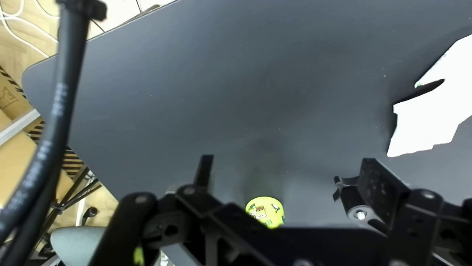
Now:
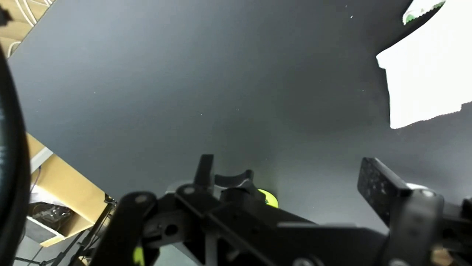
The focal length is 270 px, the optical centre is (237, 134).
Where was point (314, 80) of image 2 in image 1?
[345, 114]
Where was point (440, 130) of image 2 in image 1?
[416, 161]
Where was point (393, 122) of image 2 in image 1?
[390, 151]
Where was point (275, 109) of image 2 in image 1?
[309, 132]
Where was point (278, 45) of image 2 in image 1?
[329, 86]
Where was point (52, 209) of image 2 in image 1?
out of view
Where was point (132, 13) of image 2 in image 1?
[221, 39]
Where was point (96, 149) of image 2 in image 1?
[124, 148]
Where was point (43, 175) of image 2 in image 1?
out of view
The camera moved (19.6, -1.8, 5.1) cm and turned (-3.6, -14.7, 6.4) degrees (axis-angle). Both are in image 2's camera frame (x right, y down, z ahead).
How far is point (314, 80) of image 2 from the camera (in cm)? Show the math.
Same point in image 1: (345, 114)
Lens distortion: small
With the camera's turn undone = (345, 114) rotated by (3.6, 14.7, -6.4) degrees = (433, 74)
Shift in x = 433 - 314 = 119 px
Pixels from centre = 433 - 237 = 196 px
Depth = (focal length * move right - pixels from centre * move ahead) / shift = (270 * 19.6 - 196 * 5.1) / 119 = (5292 - 999.6) / 119 = 4292.4 / 119 = 36.1 cm
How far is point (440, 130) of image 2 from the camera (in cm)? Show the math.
Same point in image 1: (416, 161)
Lens distortion: small
With the camera's turn undone = (416, 161) rotated by (3.6, 14.7, -6.4) degrees = (540, 119)
Shift in x = 540 - 440 = 100 px
Pixels from centre = 540 - 237 = 303 px
Depth = (focal length * move right - pixels from centre * move ahead) / shift = (270 * 19.6 - 303 * 5.1) / 100 = (5292 - 1545.3) / 100 = 3746.7 / 100 = 37.5 cm
